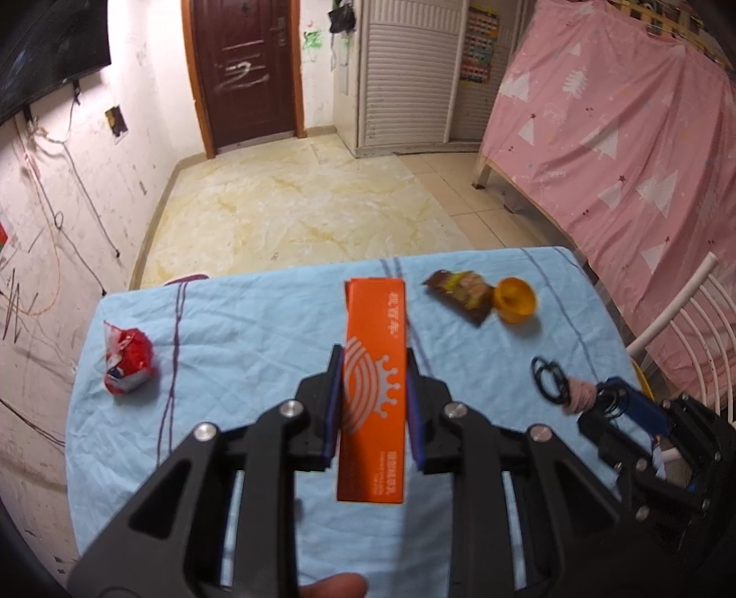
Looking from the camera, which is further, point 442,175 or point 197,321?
point 442,175

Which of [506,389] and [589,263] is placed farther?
[589,263]

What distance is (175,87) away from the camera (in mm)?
1370

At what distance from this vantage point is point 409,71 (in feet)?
4.907

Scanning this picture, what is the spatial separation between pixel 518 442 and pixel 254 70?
2.559 metres

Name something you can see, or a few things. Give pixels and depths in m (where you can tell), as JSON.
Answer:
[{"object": "crumpled red wrapper", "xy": [129, 359]}, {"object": "small orange cup", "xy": [513, 299], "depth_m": 0.236}, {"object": "blue-clothed table", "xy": [258, 322], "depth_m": 0.220}, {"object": "long orange carton", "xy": [375, 350], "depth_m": 0.106}, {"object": "pink-curtained bed", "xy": [621, 138]}, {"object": "brown snack wrapper", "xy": [460, 295], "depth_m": 0.235}]

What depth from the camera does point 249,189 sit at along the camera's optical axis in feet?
5.479

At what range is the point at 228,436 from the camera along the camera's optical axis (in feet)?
0.227

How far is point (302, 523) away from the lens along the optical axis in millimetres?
130

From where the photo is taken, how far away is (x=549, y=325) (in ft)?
0.763

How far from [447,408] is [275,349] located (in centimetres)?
16.2

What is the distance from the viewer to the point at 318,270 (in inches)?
10.11

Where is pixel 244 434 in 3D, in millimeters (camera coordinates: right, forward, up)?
(-39, 71, -43)

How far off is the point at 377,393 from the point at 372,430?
14 mm

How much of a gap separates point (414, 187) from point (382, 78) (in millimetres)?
805

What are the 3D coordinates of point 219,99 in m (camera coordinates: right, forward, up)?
(-1.246, 1.669, 1.558)

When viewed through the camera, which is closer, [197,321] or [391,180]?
[197,321]

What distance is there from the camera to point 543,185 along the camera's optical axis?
1.238 metres
